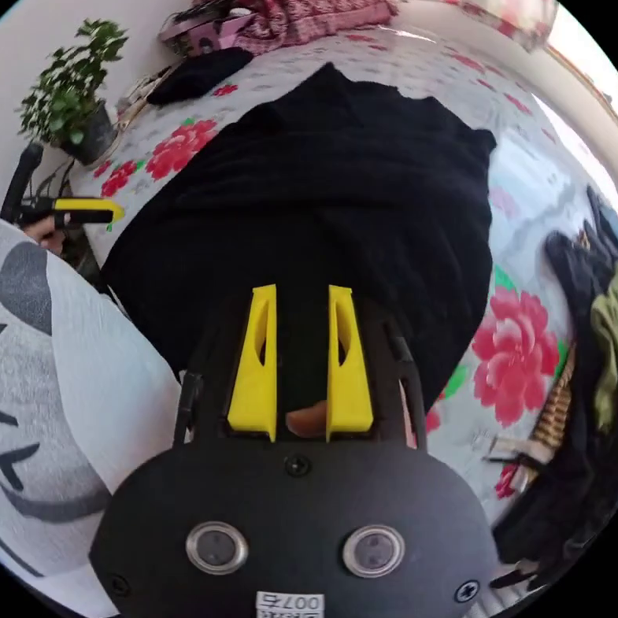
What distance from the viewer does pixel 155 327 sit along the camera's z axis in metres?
0.28

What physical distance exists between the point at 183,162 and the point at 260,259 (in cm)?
32.5

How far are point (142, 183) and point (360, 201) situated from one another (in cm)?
47.3

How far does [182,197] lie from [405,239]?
1.174 ft

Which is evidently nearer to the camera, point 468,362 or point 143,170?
point 468,362

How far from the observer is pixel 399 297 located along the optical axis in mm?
258

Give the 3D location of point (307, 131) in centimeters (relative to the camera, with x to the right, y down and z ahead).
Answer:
(0.3, -31.4, 31.6)

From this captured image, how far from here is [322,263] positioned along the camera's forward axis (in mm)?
275

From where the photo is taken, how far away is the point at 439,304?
251 mm

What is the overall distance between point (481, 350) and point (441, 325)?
8.1cm

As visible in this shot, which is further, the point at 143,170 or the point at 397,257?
the point at 143,170

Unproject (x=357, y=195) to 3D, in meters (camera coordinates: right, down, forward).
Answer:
(0.071, -0.161, 0.288)

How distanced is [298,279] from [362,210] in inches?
5.21

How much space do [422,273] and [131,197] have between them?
58.9cm

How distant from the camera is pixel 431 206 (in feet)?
0.91

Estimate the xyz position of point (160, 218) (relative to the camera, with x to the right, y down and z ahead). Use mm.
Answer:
(-253, -153, 304)

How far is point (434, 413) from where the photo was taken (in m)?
0.24

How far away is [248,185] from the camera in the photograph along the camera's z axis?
0.30 meters

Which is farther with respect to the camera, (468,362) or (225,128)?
(225,128)

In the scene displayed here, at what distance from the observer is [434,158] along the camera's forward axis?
11.77 inches

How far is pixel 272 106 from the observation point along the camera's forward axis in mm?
320
